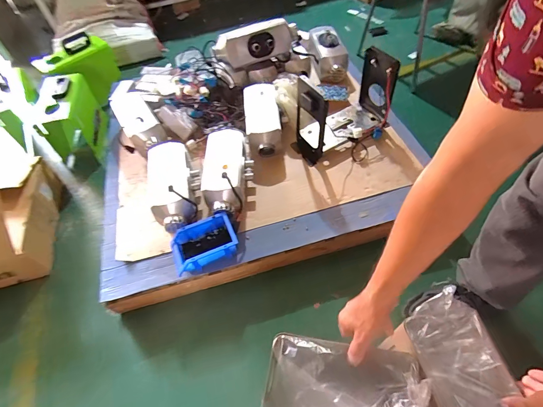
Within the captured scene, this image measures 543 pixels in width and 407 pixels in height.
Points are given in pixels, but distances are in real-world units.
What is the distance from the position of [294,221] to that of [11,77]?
1791mm

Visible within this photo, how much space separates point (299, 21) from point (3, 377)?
6.924ft

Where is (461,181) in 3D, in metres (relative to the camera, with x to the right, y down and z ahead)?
(0.202, -0.024, 0.331)

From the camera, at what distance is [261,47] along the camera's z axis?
3.791ft

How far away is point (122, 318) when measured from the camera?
36.09 inches

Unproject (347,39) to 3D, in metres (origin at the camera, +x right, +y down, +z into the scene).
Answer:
(0.438, -0.949, 1.798)

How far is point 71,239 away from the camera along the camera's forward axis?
3.539 feet

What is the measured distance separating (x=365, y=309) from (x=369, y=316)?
0.035 feet

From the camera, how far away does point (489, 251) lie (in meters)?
0.68

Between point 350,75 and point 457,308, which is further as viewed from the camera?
point 350,75

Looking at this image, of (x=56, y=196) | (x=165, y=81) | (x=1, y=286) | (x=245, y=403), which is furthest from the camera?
(x=165, y=81)

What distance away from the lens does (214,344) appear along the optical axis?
867 millimetres

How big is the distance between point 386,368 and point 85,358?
79.7cm

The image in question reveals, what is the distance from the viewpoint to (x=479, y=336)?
0.58 meters

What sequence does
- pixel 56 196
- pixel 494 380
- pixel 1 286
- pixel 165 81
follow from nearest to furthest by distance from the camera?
pixel 494 380, pixel 1 286, pixel 56 196, pixel 165 81

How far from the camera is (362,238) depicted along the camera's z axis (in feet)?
3.17

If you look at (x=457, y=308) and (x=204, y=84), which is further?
(x=204, y=84)

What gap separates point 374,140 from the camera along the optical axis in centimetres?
111.2

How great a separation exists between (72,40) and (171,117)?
22.77 inches

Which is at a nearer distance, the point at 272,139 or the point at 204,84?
the point at 272,139

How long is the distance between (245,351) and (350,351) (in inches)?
17.19

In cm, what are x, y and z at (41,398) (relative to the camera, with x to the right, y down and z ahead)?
(-59.8, 50.9, 81.2)

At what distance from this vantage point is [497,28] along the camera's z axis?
263 mm
